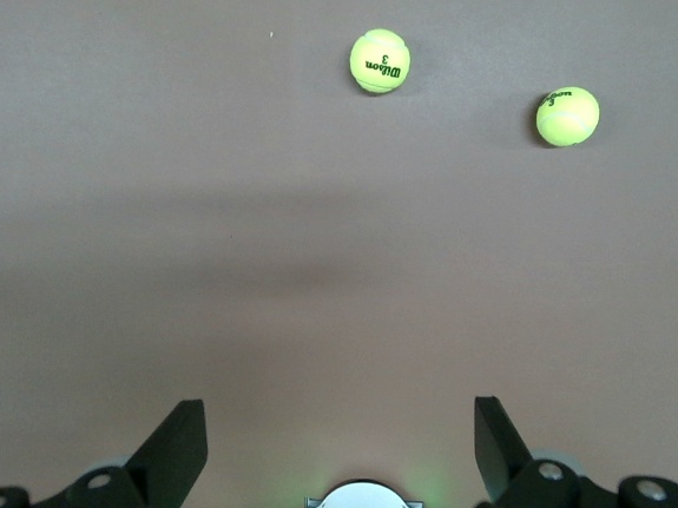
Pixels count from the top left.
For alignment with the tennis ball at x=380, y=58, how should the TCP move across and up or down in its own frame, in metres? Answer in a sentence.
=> The in-plane displacement from the gripper axis to the tennis ball at x=380, y=58 amounts to 0.025 m right and 0.218 m up.
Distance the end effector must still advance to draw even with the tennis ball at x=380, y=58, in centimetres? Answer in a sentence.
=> For the fingertips to be even with the tennis ball at x=380, y=58, the arm must advance 36.0 cm.
